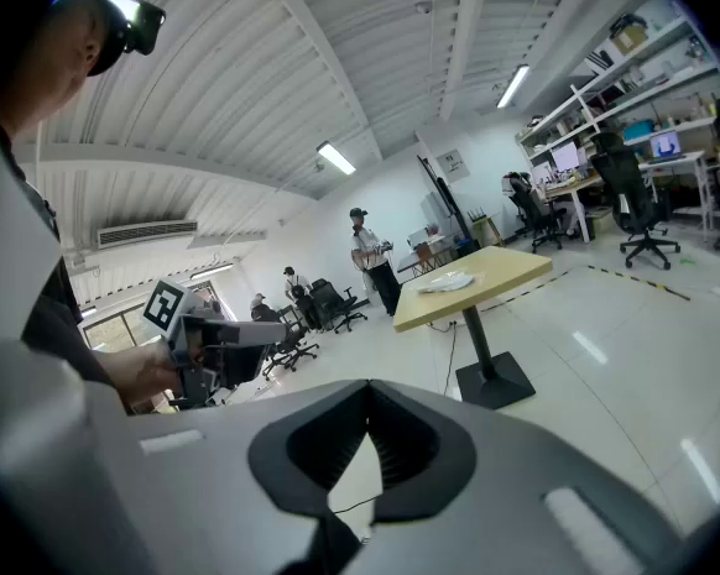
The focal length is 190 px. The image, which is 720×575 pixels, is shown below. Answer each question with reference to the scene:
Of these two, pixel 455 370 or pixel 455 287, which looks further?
pixel 455 370

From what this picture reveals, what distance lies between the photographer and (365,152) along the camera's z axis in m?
3.216

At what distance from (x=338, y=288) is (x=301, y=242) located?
1.470 metres

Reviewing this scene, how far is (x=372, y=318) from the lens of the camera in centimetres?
329.0

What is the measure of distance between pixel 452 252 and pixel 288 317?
4.374 m

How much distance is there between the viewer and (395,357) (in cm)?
181.5

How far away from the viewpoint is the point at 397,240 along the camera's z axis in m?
3.859

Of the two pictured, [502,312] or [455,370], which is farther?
[502,312]

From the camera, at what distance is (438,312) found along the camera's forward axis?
598 millimetres

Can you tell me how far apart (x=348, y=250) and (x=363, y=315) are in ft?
5.131

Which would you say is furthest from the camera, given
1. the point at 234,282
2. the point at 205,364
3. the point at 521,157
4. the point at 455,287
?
the point at 234,282

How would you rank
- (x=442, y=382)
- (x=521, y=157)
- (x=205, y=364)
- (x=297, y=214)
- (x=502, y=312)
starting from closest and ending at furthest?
(x=205, y=364) → (x=442, y=382) → (x=502, y=312) → (x=521, y=157) → (x=297, y=214)

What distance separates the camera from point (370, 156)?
341.6 cm

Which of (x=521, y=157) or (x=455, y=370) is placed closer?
(x=455, y=370)

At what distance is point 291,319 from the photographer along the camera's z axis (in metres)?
5.046

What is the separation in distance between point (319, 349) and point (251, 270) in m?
3.544

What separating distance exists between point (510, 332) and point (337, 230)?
3809 mm

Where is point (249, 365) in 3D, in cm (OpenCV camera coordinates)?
(-15.6, 10.9, 23.3)

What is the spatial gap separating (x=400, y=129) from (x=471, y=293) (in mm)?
3812

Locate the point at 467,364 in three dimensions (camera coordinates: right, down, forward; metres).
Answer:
(0.782, 0.569, 1.193)

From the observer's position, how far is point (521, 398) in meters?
0.708

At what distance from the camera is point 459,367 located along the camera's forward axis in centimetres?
120.2

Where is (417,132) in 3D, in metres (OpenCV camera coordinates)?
(1.118, -3.136, 3.028)
